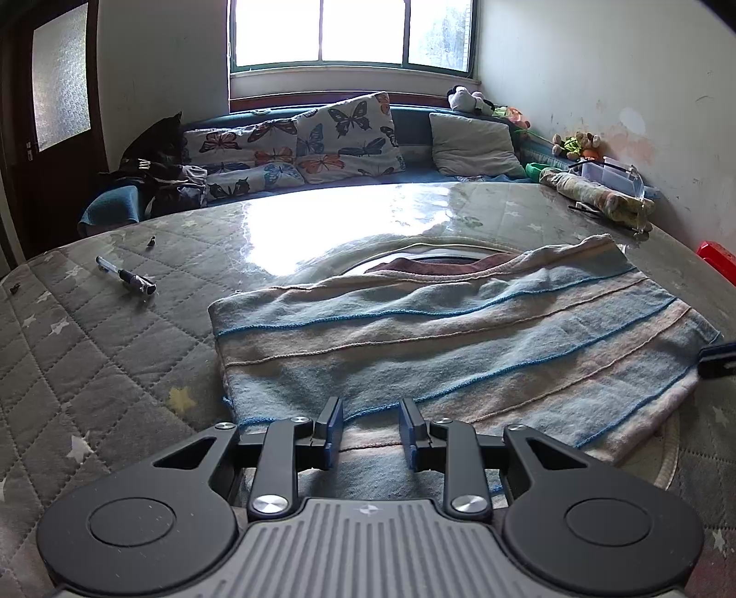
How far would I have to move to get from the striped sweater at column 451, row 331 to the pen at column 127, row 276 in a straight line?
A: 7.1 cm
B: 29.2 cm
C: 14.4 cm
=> B
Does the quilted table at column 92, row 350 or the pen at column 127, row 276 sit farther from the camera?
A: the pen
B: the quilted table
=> A
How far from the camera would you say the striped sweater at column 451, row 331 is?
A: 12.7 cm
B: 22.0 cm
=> B
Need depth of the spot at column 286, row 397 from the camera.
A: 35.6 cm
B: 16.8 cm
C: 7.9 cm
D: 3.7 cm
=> B
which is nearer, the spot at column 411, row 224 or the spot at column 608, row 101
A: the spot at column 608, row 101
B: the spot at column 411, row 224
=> B
